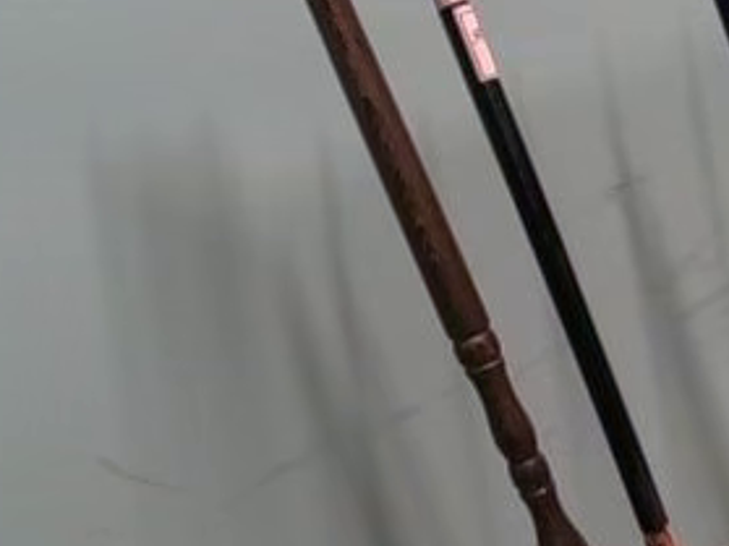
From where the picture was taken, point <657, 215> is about 53.4 centimeters away.
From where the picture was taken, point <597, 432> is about 52.0 centimeters away.
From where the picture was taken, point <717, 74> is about 54.2 centimeters away.
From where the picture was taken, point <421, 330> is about 52.0 centimeters away.
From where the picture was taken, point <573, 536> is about 34.9 centimeters away.
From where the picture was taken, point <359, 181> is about 51.7 centimeters away.
